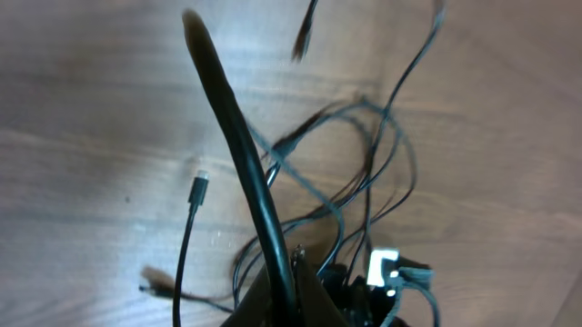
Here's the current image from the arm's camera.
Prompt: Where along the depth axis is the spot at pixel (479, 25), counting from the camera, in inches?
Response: 14.7

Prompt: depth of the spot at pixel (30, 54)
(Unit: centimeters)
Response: 22.0

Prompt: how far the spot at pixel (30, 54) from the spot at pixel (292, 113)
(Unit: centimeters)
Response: 22.0

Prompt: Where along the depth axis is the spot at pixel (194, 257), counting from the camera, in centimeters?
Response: 32.1

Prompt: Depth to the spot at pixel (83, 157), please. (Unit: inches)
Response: 10.0

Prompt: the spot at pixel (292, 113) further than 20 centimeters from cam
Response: Yes

